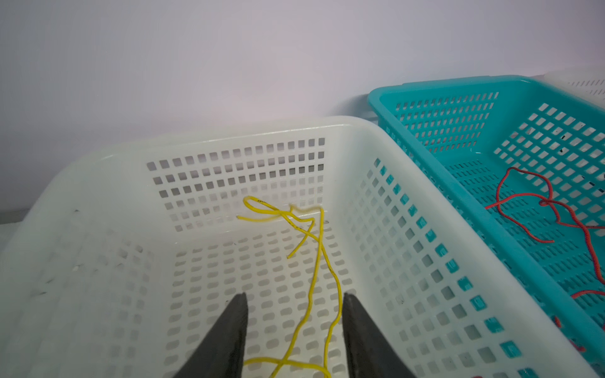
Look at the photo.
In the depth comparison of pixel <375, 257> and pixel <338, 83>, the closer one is pixel <375, 257>.
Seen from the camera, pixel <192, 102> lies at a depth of 9.5 inches.
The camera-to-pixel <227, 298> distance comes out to 7.8 inches.
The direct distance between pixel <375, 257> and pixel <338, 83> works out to 7.7 inches.
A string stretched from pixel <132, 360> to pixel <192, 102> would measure 8.8 inches.
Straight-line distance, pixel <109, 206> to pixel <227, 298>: 4.8 inches.
